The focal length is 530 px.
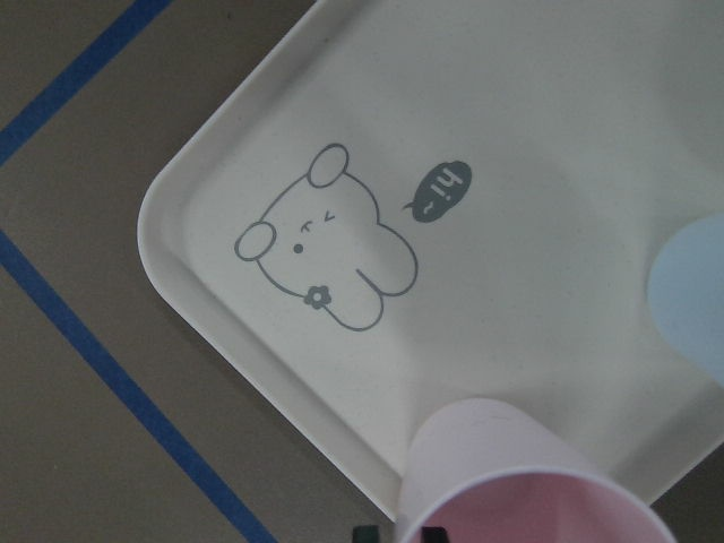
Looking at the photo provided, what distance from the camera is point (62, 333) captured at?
0.709ft

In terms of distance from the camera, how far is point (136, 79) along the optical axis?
0.674 feet

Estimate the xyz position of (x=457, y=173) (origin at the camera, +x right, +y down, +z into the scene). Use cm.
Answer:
(3.6, -3.9, 20.2)

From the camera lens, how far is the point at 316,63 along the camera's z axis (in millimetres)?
200

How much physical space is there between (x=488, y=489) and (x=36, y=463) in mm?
189

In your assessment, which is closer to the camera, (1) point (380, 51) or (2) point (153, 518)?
(1) point (380, 51)

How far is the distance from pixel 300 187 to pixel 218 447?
0.367ft

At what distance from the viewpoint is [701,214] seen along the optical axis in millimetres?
199

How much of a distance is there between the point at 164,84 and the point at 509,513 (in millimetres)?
219

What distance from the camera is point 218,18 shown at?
0.662ft

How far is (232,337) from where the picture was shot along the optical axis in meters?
0.207

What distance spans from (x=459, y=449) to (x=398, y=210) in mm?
90

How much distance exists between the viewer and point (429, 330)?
0.682 ft

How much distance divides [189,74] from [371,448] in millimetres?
165

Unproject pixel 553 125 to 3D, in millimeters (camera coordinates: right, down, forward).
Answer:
(72, -56, 198)

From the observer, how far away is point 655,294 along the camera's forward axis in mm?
202

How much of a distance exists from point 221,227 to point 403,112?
84mm

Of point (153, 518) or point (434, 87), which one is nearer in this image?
point (434, 87)

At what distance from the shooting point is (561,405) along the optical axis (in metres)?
0.208

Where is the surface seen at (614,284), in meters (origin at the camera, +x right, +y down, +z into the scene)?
(0.097, 0.004, 0.203)
